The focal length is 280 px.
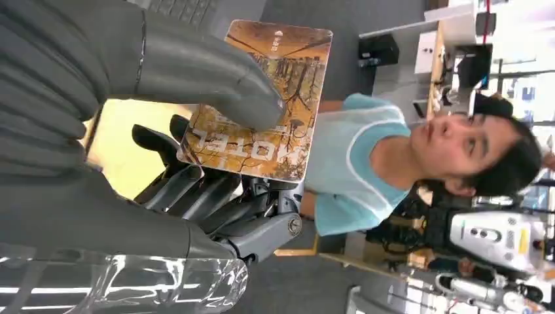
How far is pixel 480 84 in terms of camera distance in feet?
8.148

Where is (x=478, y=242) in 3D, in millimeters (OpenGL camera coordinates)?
(1057, -438, -1474)

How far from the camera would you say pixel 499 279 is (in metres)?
1.468

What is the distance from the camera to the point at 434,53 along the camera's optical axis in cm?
240.9

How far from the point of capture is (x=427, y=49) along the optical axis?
245.4 centimetres

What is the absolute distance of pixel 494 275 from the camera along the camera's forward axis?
4.872 ft

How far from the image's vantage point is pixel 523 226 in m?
1.406

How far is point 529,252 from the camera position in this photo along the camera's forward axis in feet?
4.514

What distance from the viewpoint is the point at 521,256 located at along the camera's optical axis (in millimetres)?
1376

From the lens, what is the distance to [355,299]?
3.099m
